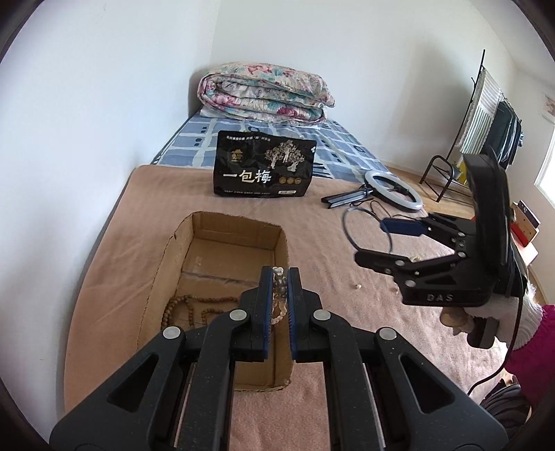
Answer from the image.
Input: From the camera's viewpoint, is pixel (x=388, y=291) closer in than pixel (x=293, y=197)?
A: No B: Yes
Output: B
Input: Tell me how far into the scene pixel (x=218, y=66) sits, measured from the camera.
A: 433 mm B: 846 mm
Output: B
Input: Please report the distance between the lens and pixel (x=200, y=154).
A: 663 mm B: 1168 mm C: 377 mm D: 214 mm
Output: A
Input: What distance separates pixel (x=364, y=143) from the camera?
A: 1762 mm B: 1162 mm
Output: A
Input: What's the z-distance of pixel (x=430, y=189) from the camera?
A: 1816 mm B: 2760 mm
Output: A
